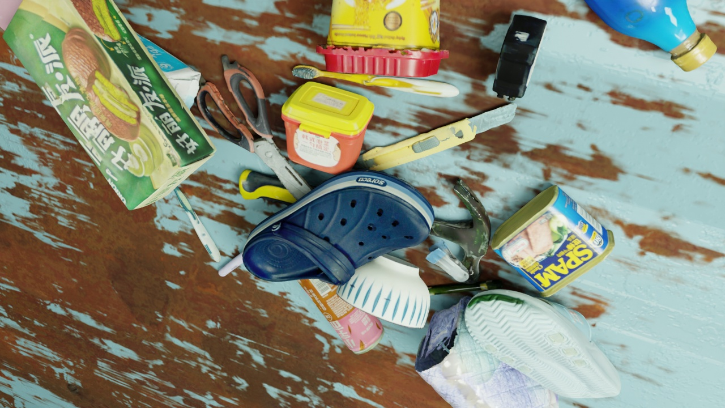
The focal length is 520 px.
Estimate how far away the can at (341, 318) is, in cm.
70.9
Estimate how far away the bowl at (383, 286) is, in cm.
64.1
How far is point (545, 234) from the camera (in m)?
0.55
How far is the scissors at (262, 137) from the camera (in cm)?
62.7
